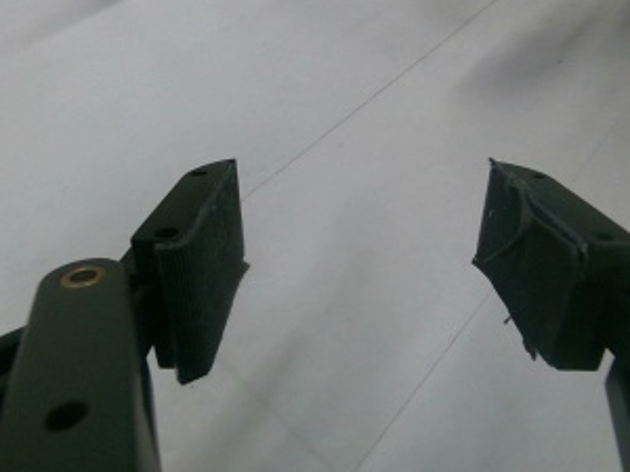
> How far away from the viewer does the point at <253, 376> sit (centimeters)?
14.7 cm
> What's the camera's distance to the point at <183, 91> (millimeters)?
207 mm
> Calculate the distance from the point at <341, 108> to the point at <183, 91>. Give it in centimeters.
7.1 cm
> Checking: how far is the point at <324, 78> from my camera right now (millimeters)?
213 mm
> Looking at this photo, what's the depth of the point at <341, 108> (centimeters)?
20.4 cm
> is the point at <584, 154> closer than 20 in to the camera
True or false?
true
